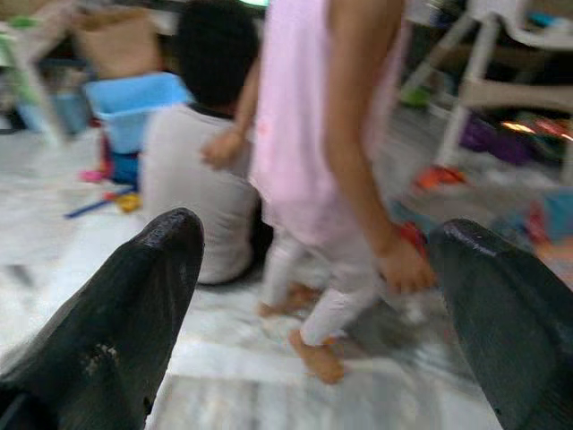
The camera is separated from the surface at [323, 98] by 0.44 meters.
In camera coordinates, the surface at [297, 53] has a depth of 0.43 meters.
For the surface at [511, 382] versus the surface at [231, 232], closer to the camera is the surface at [511, 382].
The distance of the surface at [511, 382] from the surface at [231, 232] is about 0.76 meters.
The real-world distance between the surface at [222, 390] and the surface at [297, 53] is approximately 0.71 meters.
